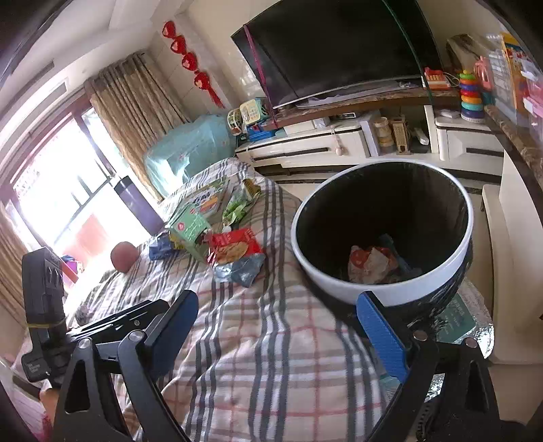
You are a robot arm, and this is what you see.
Q: At what distance from the camera does pixel (239, 74) appear (cm)? Roughly is fine.
A: Around 145 cm
Q: At what distance from the camera does pixel (171, 224) appear (cm)? Roughly is fine.
A: Around 27 cm
Q: At what distance from the camera does pixel (387, 295) appear (cm)? Roughly is fine.
A: Around 13 cm
Q: At what distance from the camera does pixel (225, 330) appear (cm)? Roughly is fine.
A: Around 19 cm
Q: At what distance from the camera does pixel (318, 177) appear (cm)? Roughly is fine.
A: Around 134 cm
